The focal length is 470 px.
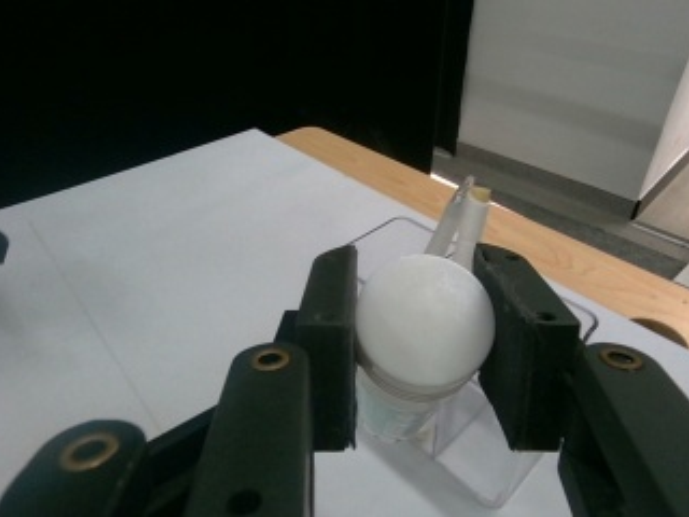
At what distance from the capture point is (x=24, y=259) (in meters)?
0.442

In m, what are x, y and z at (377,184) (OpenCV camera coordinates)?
(0.041, -0.090, 0.566)

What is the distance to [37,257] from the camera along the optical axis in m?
0.443

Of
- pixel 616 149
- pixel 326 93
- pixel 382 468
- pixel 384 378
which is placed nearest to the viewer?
pixel 384 378

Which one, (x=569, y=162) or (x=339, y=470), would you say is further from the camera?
(x=569, y=162)

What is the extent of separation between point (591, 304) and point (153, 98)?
92.8 cm

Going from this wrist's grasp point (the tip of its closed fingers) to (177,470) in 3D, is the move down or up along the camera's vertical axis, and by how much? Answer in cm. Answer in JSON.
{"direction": "down", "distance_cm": 2.2}

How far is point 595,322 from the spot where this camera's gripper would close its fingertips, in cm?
14.3

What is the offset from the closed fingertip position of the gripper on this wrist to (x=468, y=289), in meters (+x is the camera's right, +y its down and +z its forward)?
(0.008, 0.000, -0.024)

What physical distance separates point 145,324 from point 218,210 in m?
0.163

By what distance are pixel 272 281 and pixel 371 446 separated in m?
0.174

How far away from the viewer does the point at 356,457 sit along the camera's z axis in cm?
27.0

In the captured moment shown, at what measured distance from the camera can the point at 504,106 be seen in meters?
1.704

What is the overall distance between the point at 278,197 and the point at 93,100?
0.596 meters

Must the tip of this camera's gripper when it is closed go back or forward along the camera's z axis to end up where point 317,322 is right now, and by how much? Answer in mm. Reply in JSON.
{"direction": "back", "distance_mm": 38}

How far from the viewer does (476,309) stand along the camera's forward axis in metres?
0.085

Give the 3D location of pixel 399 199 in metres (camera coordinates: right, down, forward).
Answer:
(0.064, -0.068, 0.537)

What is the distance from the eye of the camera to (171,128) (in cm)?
103.3

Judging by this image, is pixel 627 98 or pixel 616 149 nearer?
pixel 627 98

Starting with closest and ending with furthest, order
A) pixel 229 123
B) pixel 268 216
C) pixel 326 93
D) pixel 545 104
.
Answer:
1. pixel 268 216
2. pixel 229 123
3. pixel 326 93
4. pixel 545 104

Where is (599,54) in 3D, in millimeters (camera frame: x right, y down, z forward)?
(788, -629, 1388)

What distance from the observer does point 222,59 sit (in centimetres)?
106.2

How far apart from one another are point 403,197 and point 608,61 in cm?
123.9

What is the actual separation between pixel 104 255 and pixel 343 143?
0.354 metres

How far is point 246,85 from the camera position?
113.8 cm

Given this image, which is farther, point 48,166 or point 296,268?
point 48,166

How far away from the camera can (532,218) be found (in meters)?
1.588
